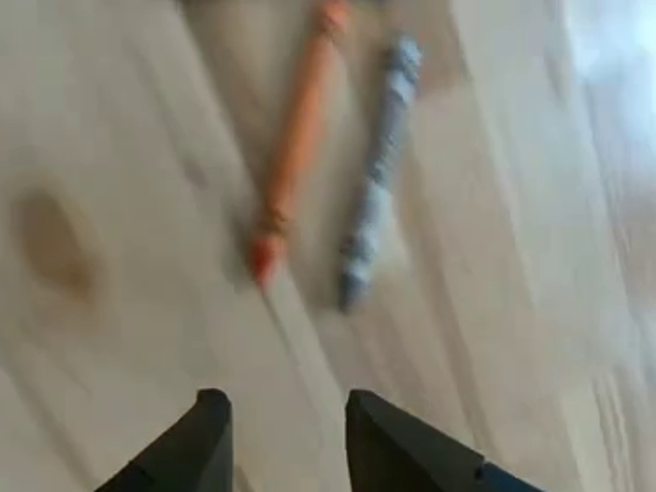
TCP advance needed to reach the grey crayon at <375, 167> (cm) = 10
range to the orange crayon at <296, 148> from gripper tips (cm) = 10
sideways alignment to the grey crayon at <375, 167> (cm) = right: 3
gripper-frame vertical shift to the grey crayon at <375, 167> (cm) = up: 4
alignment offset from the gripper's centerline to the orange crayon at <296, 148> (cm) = right: 1 and up: 4
